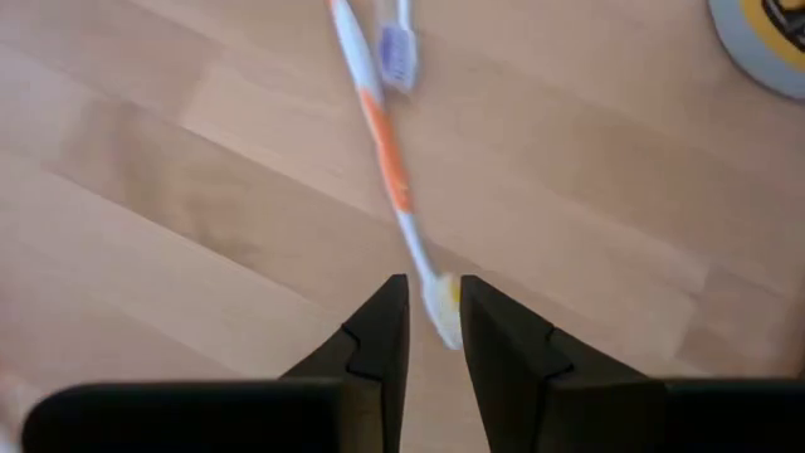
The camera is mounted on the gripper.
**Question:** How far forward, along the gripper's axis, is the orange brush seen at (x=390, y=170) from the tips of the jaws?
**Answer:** Along the gripper's pointing direction, the orange brush seen at (x=390, y=170) lies ahead of the fingertips by 9.5 centimetres.

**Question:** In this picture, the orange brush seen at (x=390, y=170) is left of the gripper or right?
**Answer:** To bring the tool in line with the orange brush seen at (x=390, y=170), nudge it left.

